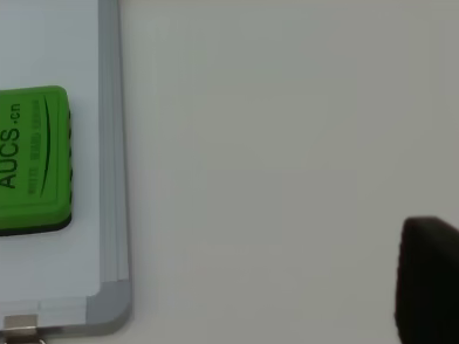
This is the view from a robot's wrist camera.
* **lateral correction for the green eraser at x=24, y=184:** left
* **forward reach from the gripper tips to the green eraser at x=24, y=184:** 27.8 centimetres
